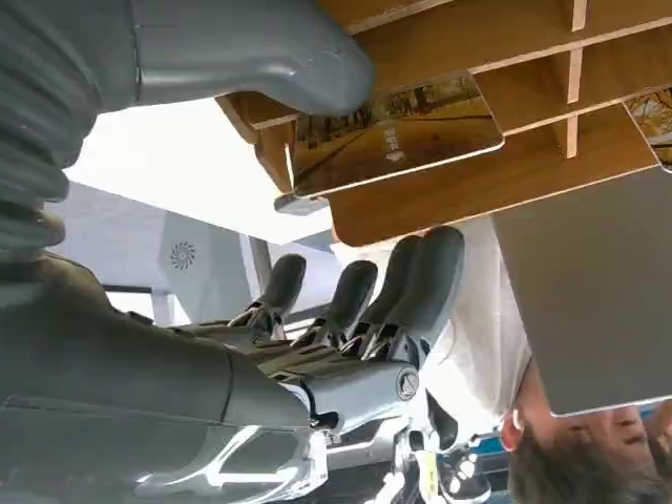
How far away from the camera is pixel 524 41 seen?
0.453ft

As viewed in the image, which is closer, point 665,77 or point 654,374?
point 665,77

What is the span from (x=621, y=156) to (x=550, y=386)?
0.510 ft

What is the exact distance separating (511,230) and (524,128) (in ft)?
0.65

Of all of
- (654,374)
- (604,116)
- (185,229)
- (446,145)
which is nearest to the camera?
(446,145)

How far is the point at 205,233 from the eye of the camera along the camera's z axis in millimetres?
1504

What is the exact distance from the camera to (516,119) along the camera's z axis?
15.9 cm

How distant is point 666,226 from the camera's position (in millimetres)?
288

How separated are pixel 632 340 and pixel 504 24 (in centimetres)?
21.7

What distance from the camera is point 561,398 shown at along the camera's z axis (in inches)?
10.28

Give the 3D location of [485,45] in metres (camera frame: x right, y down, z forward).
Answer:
(0.048, -0.066, 0.141)

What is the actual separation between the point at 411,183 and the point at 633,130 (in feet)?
0.30

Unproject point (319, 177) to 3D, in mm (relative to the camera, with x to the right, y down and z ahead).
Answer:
(-4, -21, 131)

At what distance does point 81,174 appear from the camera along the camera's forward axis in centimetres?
40.3

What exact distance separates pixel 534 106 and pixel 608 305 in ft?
0.60

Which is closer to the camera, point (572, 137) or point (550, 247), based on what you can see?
point (572, 137)

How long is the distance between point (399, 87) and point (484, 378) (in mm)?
526

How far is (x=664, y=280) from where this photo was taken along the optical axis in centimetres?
27.2

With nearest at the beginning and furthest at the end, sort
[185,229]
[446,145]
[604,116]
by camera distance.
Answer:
[446,145]
[604,116]
[185,229]

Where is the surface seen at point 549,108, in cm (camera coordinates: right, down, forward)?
(7.7, -5.1, 15.7)

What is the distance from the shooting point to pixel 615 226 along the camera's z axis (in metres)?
0.30

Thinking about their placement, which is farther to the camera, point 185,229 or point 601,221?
point 185,229

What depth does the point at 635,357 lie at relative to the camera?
10.08 inches
